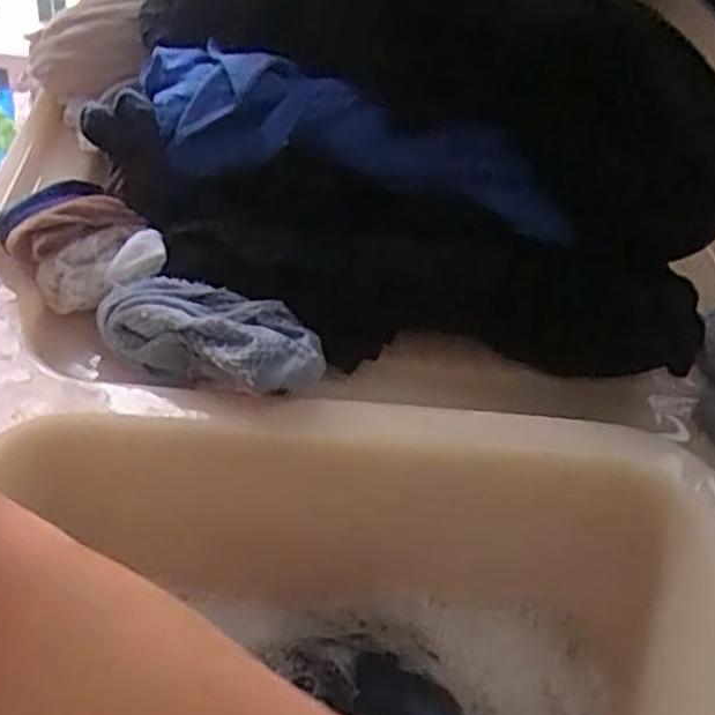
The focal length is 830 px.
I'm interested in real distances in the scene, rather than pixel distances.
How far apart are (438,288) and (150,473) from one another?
0.195 m

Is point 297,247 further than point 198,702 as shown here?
Yes

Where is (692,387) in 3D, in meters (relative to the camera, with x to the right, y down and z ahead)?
(0.204, 0.018, 0.516)

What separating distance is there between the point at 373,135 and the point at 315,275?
9.3 centimetres

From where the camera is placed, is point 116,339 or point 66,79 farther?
point 66,79

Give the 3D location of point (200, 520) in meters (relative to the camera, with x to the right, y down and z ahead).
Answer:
(-0.086, 0.088, 0.453)

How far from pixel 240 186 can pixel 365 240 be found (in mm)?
82

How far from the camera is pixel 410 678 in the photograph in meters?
0.452

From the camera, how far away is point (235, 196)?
49.4 centimetres

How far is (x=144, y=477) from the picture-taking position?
437mm

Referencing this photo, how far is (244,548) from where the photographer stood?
18.28 inches

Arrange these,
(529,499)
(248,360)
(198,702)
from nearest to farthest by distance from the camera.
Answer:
(198,702), (248,360), (529,499)

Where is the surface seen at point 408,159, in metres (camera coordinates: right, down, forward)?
(0.031, -0.120, 0.505)

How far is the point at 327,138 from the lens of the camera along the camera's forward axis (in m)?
0.497

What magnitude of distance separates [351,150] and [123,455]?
0.734 ft

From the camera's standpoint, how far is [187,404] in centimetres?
44.3

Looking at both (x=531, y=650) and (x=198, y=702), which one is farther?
(x=531, y=650)

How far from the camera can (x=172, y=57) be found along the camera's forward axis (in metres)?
0.487

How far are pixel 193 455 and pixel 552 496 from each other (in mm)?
195

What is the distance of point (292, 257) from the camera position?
0.482 meters

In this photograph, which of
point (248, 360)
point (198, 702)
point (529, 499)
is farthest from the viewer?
point (529, 499)

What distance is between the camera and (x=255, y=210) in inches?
19.38

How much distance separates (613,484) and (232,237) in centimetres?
25.2
